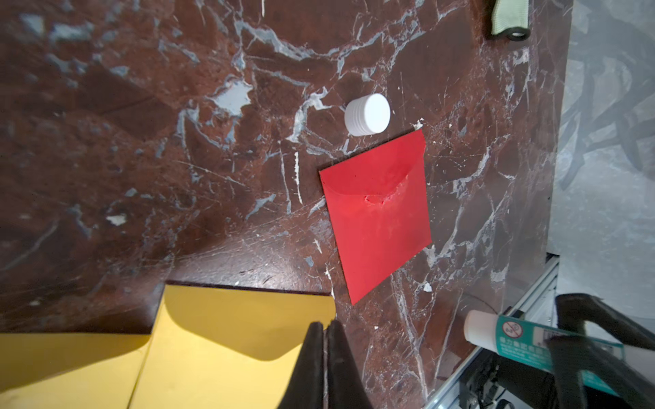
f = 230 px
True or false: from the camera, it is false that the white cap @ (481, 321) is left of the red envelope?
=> true
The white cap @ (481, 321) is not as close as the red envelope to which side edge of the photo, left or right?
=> left
